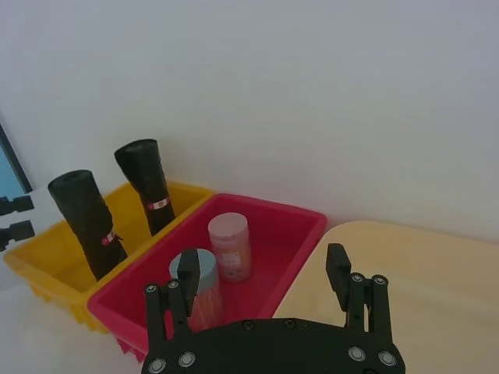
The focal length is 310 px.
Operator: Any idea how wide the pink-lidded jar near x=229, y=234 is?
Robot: Somewhere near 4.5 cm.
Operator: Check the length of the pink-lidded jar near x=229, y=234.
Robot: I'd say 9.0 cm.
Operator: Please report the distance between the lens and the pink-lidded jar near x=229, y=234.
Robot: Its depth is about 36.3 cm.
